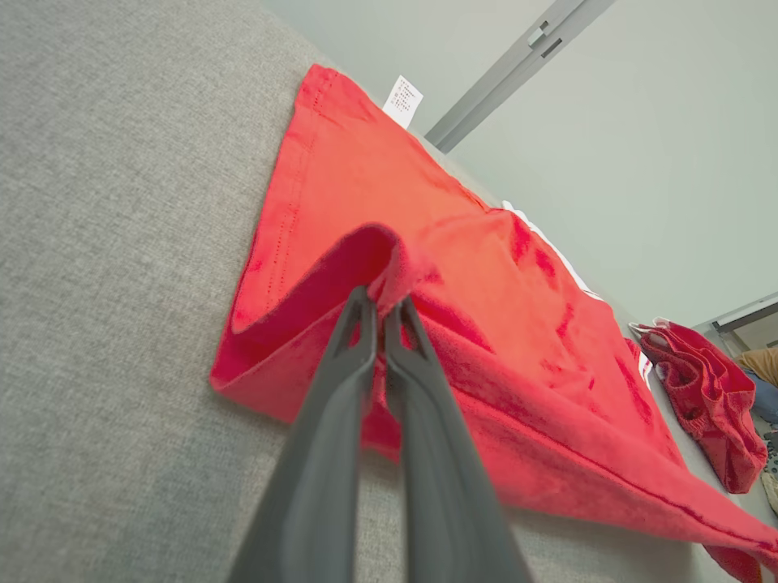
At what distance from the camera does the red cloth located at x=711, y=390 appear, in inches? The red cloth located at x=711, y=390 has a depth from the camera of 15.6in.
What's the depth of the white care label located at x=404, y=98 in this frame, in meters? The white care label located at x=404, y=98 lies at roughly 0.302m from the camera.
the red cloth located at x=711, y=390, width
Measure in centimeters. The breadth of the red cloth located at x=711, y=390 is about 7.9cm.
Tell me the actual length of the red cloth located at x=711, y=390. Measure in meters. The maximum extent of the red cloth located at x=711, y=390 is roughly 0.177m.
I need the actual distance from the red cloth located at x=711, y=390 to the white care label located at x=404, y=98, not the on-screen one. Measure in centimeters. In the real scene, the red cloth located at x=711, y=390 and the white care label located at x=404, y=98 are separated by 42.4cm, point to point.
